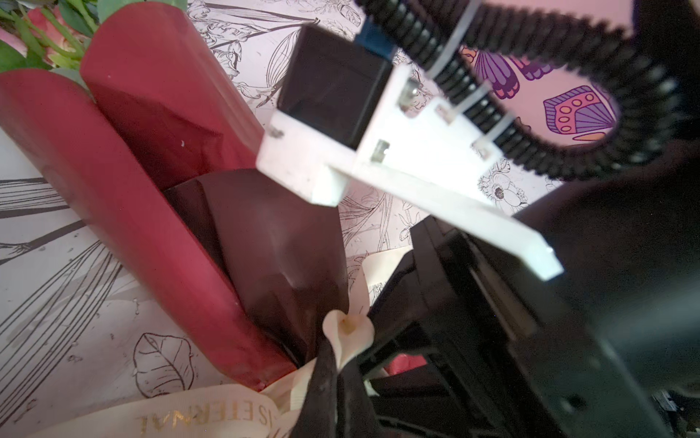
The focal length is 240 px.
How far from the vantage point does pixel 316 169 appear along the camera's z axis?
0.075m

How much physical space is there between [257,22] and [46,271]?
35.5 centimetres

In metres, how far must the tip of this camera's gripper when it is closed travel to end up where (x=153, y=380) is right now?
0.119

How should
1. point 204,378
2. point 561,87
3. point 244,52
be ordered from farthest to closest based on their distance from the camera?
point 561,87 > point 244,52 > point 204,378

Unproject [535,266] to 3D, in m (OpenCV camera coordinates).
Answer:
(0.052, 0.013, 0.064)

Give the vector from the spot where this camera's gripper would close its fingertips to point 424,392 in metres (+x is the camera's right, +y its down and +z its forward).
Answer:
(0.040, 0.024, 0.016)

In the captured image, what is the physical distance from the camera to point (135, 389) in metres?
0.136

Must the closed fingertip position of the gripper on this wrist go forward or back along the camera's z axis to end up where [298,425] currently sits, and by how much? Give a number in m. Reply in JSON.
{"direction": "back", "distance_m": 0.032}

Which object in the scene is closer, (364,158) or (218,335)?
(364,158)

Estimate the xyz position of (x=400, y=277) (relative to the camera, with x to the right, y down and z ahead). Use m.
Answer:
(0.028, 0.026, 0.107)

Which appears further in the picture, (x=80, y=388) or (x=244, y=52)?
(x=244, y=52)

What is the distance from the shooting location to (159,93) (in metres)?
0.116

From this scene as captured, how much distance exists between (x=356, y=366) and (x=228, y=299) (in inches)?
2.86

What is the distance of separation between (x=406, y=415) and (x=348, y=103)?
116 millimetres

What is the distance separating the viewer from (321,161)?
0.074 meters

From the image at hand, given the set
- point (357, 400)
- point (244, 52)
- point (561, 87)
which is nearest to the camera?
point (357, 400)

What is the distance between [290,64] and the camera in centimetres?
7.2

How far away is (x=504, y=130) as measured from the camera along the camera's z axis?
0.212ft

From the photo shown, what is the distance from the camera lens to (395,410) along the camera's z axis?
0.106m

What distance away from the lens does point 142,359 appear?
0.143 m

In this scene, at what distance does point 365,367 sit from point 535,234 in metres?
0.075

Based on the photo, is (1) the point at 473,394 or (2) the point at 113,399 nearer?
(1) the point at 473,394

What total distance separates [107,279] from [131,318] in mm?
29

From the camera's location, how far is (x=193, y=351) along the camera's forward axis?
0.153m

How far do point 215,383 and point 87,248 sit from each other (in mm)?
116

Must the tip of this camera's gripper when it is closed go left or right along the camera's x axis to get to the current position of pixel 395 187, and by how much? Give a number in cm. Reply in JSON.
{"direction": "right", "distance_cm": 1.7}

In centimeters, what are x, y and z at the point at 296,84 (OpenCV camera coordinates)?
(-1.2, -3.5, 7.2)
